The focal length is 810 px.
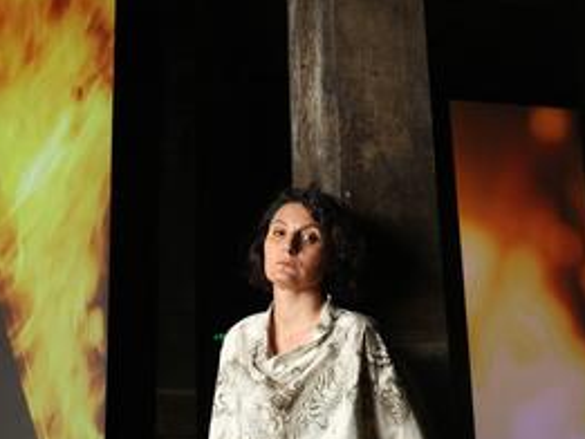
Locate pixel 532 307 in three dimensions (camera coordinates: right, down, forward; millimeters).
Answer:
(3127, 1153, 10983)

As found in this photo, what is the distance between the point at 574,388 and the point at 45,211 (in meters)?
7.76

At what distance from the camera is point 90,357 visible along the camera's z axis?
19.0 feet

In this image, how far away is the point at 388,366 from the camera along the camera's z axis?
199 cm

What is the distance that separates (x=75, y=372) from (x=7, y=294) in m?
0.74

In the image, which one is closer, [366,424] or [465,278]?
[366,424]

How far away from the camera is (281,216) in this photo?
2.20 meters

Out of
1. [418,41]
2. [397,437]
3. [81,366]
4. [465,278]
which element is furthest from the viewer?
[465,278]

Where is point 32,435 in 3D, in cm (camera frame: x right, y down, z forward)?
(-181, 151, 557)

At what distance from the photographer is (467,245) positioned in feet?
35.9

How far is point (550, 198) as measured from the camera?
11.4 metres

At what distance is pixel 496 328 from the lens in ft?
35.2

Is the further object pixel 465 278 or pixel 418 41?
pixel 465 278

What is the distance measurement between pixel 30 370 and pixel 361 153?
12.7 ft

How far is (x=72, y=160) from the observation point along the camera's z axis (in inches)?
237

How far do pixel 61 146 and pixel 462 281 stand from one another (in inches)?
285

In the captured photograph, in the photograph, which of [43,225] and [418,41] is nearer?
[418,41]

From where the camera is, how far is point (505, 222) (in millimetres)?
11134

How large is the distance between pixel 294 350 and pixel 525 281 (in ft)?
31.3

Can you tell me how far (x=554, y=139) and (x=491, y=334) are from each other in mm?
2959

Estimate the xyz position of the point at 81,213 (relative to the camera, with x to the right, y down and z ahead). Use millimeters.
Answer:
(-1580, -41, 5965)

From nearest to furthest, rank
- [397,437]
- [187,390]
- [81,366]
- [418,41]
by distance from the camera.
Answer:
[397,437] → [418,41] → [81,366] → [187,390]

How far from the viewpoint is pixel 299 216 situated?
2192 millimetres
